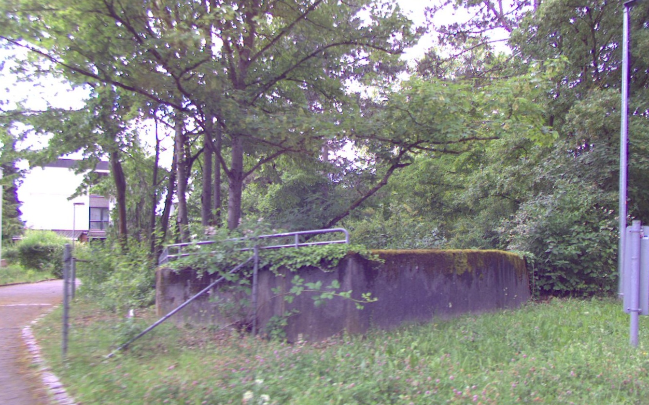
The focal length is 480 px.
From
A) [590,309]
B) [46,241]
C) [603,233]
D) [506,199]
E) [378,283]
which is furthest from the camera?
[46,241]

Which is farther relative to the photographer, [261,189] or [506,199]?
[261,189]

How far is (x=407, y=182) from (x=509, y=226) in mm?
7698

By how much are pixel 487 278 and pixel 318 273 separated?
3.32m

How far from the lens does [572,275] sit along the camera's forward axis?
10.4m

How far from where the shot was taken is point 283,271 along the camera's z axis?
6161mm

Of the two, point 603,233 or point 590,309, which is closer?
point 590,309

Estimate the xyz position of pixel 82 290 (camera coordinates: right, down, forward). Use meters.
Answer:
(-5.30, 1.87, 10.14)

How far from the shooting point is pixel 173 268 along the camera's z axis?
6.82m

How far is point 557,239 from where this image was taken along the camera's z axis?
10.6m

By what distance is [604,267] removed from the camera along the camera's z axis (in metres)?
10.5

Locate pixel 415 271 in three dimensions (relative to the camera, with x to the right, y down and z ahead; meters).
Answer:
(1.24, 0.92, 6.65)

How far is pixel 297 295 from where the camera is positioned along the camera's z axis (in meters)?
6.07

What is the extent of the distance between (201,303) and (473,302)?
165 inches

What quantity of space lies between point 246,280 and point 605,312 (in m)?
5.99

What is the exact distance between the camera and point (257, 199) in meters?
23.5

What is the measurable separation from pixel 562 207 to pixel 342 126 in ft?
18.7

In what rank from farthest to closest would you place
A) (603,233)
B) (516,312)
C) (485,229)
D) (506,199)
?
(506,199) > (485,229) > (603,233) > (516,312)

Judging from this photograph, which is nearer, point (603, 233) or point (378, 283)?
point (378, 283)

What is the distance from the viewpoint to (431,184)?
2118 centimetres

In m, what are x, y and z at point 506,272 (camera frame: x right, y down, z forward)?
(3.15, 1.18, 8.49)

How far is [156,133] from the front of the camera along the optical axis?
610 inches

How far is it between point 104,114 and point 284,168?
12030 millimetres
